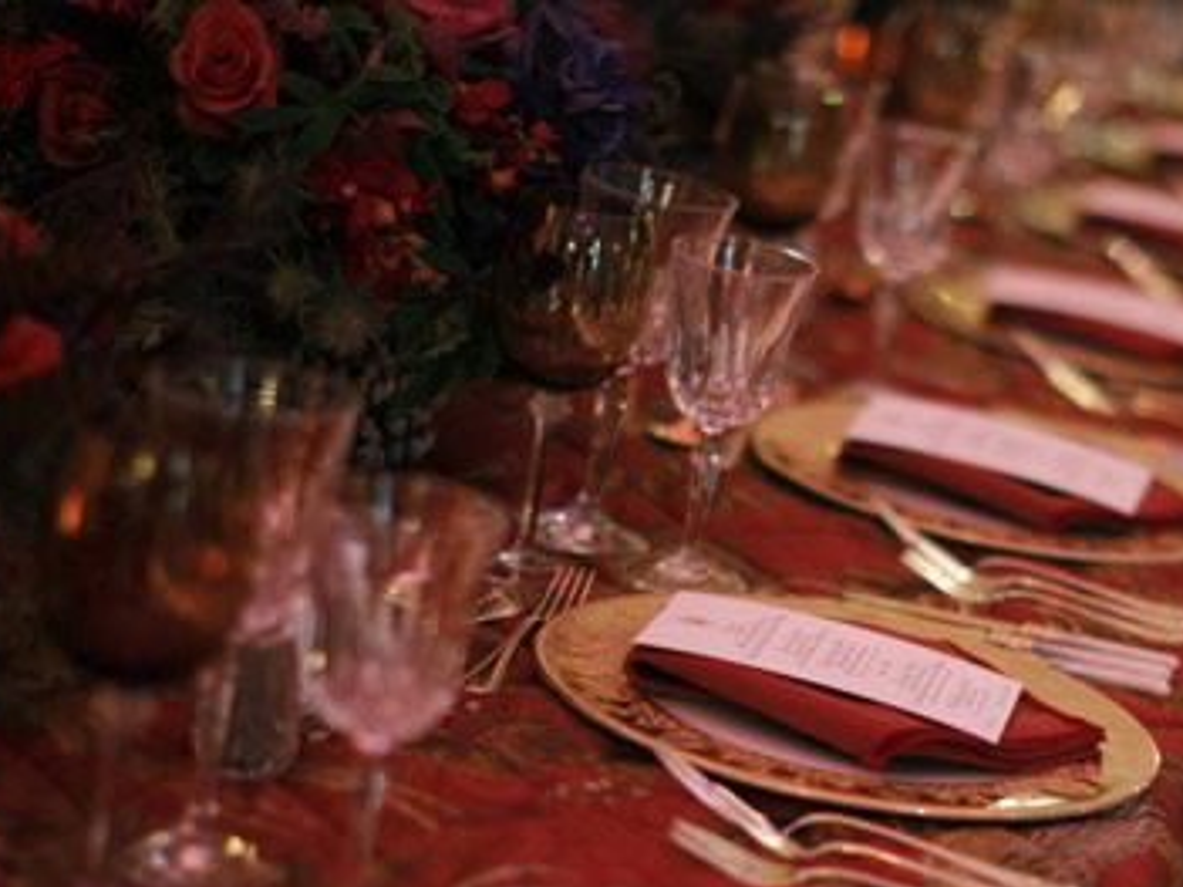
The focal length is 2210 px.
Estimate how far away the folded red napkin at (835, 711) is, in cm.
115.7
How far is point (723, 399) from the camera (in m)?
1.33
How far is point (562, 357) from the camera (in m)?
1.28
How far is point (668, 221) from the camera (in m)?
1.38
